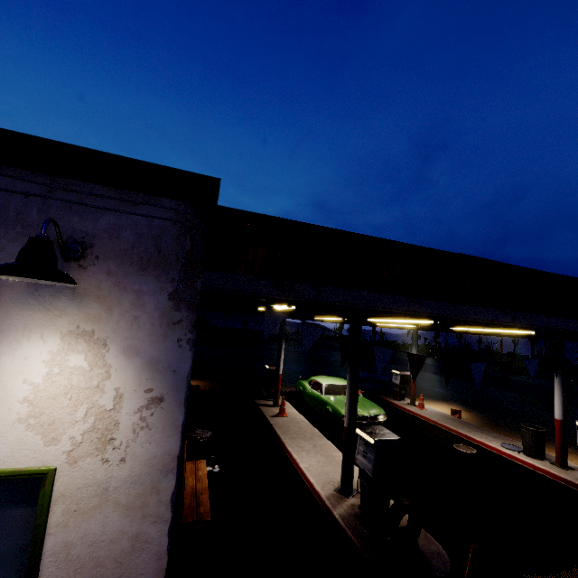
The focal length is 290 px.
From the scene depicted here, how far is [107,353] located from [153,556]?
170 cm

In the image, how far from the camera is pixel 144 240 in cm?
254

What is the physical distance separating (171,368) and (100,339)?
0.61 metres

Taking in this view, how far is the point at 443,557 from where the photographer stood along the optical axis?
473 centimetres

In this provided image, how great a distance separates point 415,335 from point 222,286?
1444 centimetres

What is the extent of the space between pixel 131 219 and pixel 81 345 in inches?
43.8

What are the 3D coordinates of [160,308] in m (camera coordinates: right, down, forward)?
(-1.13, 0.17, 2.53)

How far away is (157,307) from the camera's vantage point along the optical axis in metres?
2.52

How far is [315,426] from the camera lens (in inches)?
428

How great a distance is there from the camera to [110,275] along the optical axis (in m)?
2.43

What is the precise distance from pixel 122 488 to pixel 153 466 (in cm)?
26

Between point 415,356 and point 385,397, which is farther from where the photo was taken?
point 385,397

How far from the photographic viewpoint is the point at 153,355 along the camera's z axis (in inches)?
97.7

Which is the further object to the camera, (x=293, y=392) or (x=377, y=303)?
(x=293, y=392)

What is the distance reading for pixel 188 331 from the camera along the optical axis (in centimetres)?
258

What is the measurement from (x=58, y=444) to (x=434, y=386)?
23.1 m

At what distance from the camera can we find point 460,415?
13445 millimetres

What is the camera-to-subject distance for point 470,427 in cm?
1180

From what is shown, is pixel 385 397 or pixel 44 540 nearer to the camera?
pixel 44 540

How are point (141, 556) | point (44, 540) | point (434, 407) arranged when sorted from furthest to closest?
point (434, 407) → point (141, 556) → point (44, 540)

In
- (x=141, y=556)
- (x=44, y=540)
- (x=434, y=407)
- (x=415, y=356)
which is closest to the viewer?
(x=44, y=540)

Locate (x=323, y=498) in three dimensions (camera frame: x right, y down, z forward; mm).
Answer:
(733, 4408, 6094)

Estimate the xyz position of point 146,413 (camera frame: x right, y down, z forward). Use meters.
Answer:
(-1.20, 1.04, 2.43)
